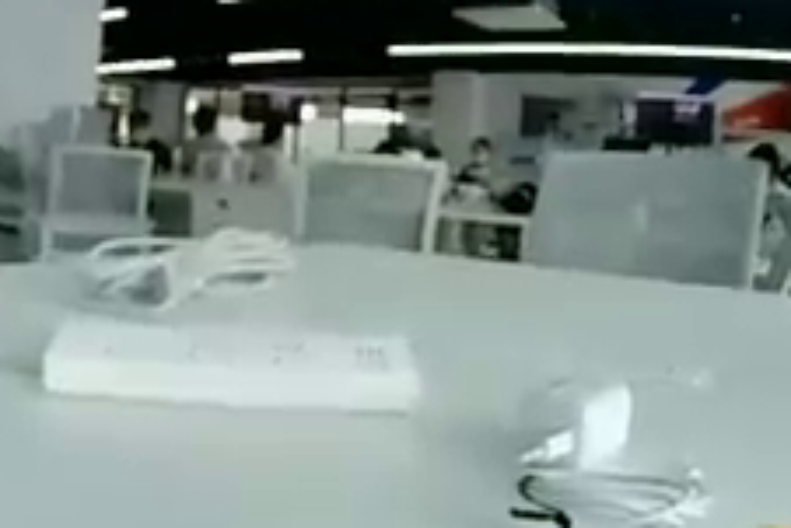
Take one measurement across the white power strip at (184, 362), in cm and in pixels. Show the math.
True size ≈ 20.5 cm
Edge pixels: (47, 354), (417, 378)
Size in the image = √((417 - 47)² + (378 - 354)²) = 371 px
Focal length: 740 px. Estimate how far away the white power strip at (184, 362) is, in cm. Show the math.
Depth = focal length × true size / size in the image = 740 × 20.5 / 371 = 40.9 cm
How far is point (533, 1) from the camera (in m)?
4.67
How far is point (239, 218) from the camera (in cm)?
329.9
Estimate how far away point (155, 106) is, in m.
4.97
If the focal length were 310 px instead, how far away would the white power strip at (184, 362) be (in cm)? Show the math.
Depth = focal length × true size / size in the image = 310 × 20.5 / 371 = 17.1 cm
